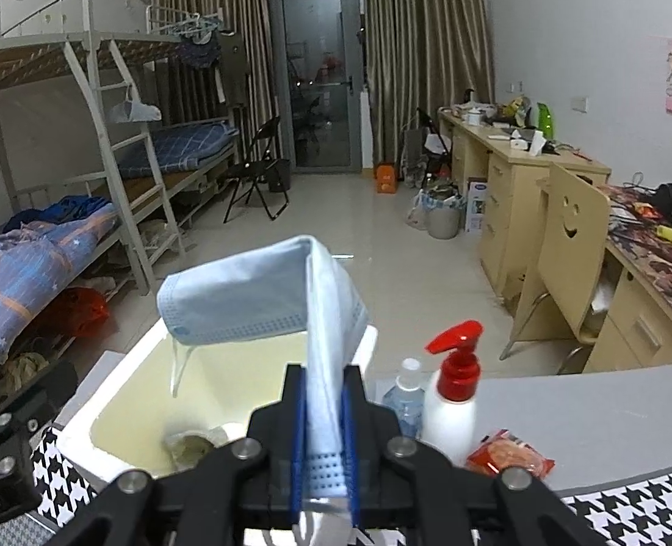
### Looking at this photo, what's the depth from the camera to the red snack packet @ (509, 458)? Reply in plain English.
Maybe 0.30 metres.

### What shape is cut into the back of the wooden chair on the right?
A smiley face

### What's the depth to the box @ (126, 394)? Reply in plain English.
0.23 metres.

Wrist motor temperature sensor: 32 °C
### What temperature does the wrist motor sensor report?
32 °C

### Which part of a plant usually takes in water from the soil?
The roots

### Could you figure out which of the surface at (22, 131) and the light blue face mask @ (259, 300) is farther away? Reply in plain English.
The surface at (22, 131) lies farther out.

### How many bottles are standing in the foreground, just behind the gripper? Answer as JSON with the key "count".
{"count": 2}

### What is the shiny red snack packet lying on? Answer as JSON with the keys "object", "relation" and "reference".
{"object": "red snack packet", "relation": "on", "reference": "grey table"}

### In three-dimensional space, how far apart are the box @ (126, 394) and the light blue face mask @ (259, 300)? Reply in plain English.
Just about 0.16 metres.

